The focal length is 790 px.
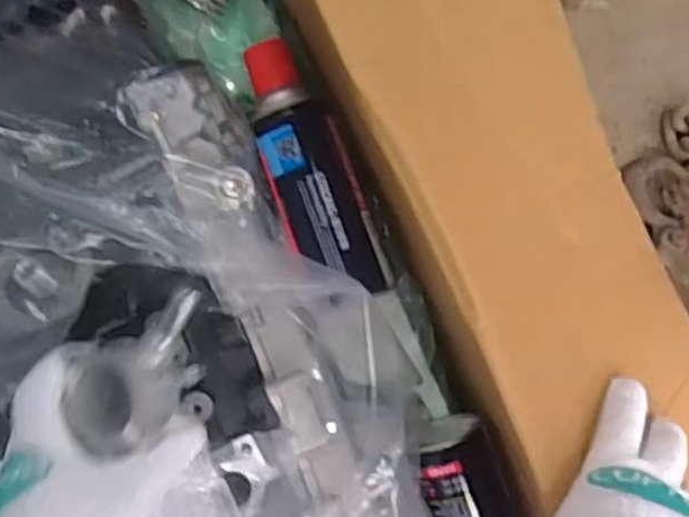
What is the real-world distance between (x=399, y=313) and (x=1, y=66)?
31.8cm

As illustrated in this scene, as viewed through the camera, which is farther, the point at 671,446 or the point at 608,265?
the point at 608,265

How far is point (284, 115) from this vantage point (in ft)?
1.735

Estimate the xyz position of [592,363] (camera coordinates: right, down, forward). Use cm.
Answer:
(15.4, 6.5, 49.2)

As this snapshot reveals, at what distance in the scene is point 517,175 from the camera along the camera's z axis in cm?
49.2

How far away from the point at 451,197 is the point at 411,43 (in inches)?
3.51

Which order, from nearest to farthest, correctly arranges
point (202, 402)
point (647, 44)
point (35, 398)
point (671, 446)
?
point (35, 398), point (671, 446), point (202, 402), point (647, 44)

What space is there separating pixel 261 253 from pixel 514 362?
0.184m

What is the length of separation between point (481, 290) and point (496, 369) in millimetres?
42

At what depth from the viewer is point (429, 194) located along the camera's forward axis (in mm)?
409

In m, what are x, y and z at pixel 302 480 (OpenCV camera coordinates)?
(-0.027, 0.144, 0.511)

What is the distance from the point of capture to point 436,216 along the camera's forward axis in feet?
1.337

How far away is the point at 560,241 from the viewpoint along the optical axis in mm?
514

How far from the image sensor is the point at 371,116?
405mm

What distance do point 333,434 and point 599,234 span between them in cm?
22.8

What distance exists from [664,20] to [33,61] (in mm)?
557

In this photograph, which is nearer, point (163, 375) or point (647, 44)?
point (163, 375)

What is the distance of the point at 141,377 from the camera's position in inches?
16.69

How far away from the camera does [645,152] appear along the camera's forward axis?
74.2 centimetres

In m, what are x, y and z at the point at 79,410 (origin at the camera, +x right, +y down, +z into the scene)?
(-0.150, 0.086, 0.439)

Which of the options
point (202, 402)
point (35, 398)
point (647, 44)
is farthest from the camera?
point (647, 44)

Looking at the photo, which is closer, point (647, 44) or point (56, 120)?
point (56, 120)

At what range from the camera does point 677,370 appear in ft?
1.838
